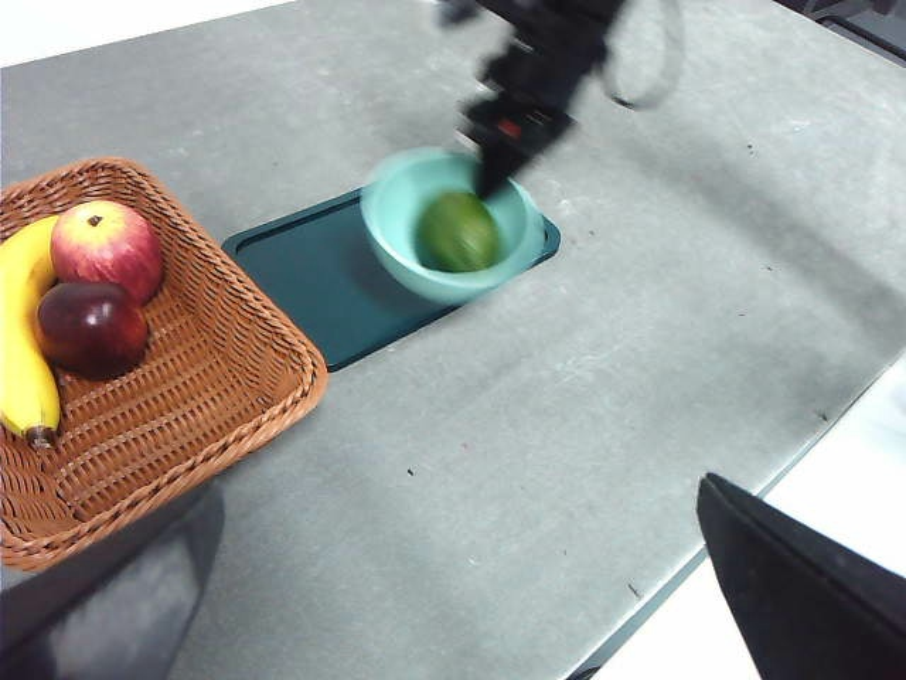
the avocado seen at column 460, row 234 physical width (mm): 65
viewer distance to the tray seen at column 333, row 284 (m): 0.53
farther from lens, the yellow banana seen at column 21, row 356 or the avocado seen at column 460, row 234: avocado
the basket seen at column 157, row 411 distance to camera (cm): 43
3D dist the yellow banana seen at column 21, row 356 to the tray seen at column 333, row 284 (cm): 22
